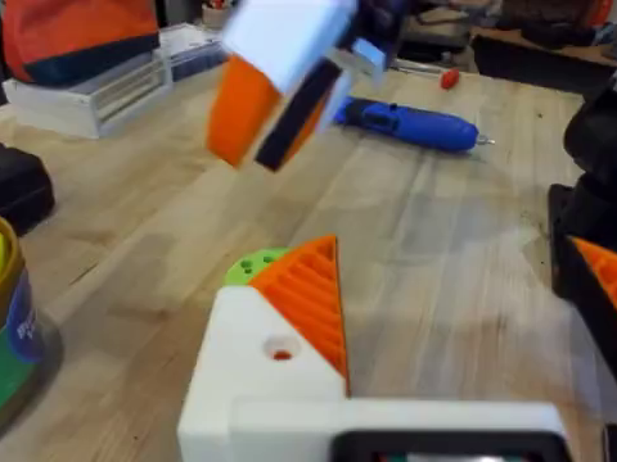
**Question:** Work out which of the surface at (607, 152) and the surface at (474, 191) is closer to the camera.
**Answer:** surface at (607, 152)

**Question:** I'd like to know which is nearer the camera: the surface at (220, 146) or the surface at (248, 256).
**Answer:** surface at (220, 146)

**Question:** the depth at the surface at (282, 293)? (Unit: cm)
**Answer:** 15.7

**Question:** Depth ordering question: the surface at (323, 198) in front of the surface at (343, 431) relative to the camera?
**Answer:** no

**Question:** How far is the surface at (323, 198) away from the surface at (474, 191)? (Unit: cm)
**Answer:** 18.2

